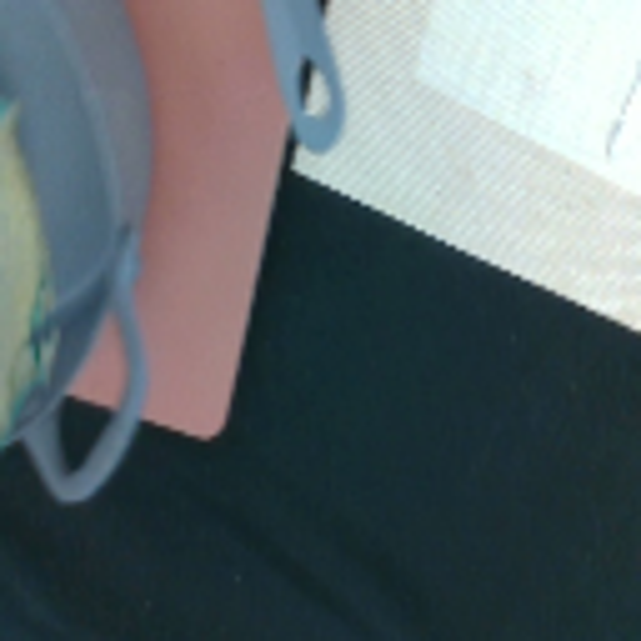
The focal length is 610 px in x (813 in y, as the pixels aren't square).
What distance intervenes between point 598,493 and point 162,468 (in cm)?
24.7

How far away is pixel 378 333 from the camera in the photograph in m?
0.323

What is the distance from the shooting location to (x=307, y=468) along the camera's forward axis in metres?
0.343

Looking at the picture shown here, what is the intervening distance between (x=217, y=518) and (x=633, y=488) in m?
0.237

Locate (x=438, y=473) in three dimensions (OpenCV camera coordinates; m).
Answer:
(0.067, 0.062, 0.345)

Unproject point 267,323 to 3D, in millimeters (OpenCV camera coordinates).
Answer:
(-27, -1, 321)

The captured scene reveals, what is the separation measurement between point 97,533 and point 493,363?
0.234m

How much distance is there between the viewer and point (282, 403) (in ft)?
1.093

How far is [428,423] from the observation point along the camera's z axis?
33.7 cm

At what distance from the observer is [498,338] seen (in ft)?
1.060

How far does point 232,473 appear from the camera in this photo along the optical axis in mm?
344

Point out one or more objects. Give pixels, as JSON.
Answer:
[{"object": "grey-blue pot", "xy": [62, 227]}, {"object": "board", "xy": [212, 227]}]

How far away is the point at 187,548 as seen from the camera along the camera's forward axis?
0.356m

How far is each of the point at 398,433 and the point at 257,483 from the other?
3.22 inches

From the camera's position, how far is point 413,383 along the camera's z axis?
330 mm
